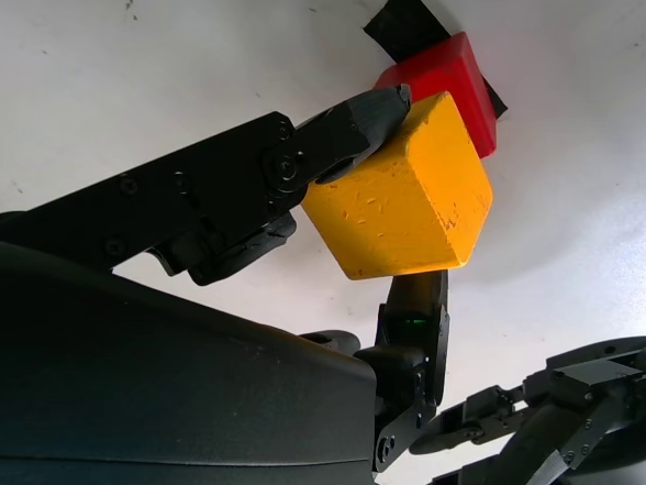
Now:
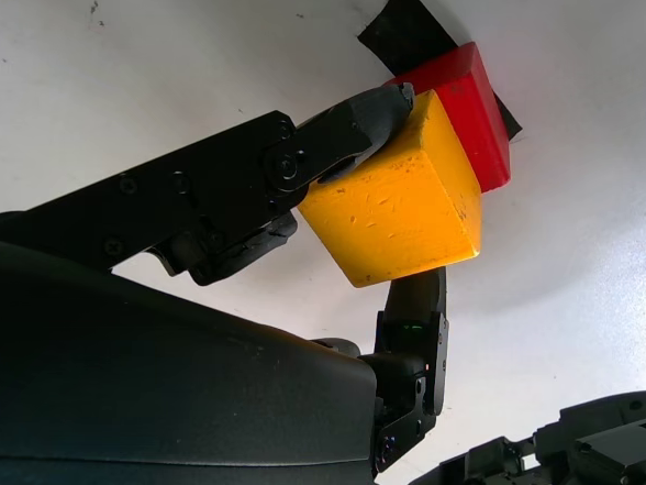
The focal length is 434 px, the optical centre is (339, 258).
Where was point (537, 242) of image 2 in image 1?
[524, 212]
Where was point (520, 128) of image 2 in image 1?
[506, 108]
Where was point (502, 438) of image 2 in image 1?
[496, 386]
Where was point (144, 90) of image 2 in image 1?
[170, 78]
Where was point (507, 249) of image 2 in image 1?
[497, 219]
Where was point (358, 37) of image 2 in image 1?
[364, 29]
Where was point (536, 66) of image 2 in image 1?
[519, 53]
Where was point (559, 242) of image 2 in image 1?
[544, 212]
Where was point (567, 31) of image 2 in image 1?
[545, 22]
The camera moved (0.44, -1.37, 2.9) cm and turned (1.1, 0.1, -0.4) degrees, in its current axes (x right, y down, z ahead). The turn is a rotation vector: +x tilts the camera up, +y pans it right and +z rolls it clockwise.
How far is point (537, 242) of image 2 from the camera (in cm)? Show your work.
Match in image 1: (524, 212)
Lens distortion: small
With the camera's turn undone = (524, 212) rotated by (-1.1, -0.1, 0.4) degrees = (523, 222)
Parallax in y = 222 - 242 = -20 px
Pixels from centre = 222 - 258 = -36 px
Depth = (focal length × move down - pixels from centre × move ahead) / parallax = (434 × (-1.37) - (-36) × 2.9) / (-20) = (-594.58 - (-104.4)) / (-20) = -490.18 / (-20) = 24.5 cm
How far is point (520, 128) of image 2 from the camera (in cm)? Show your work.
Match in image 1: (506, 108)
Lens distortion: small
With the camera's turn undone = (506, 108) rotated by (-1.1, -0.1, 0.4) degrees = (505, 119)
Parallax in x = 505 - 520 = -15 px
Pixels from centre = 505 - 339 = 166 px
Depth = (focal length × move right - pixels from centre × move ahead) / parallax = (434 × 0.44 - 166 × 2.9) / (-15) = (190.96 - 481.4) / (-15) = -290.44 / (-15) = 19.4 cm
